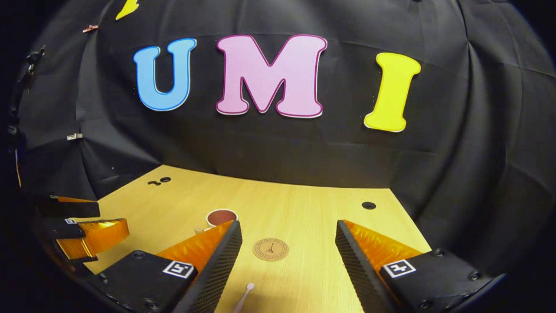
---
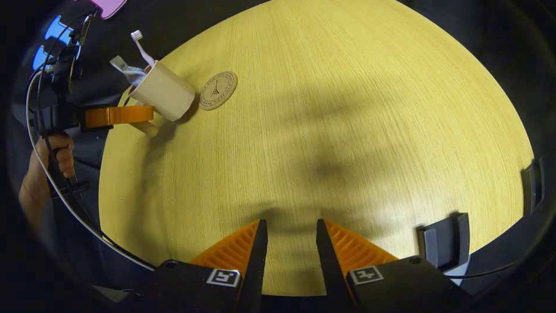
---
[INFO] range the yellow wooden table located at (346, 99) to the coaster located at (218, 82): 240 mm.
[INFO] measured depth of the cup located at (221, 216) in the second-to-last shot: 428 mm.
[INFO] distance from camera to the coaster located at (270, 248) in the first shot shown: 410 mm.
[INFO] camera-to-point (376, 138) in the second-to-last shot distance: 587 mm.
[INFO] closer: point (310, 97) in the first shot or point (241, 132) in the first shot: Point (310, 97) in the first shot.
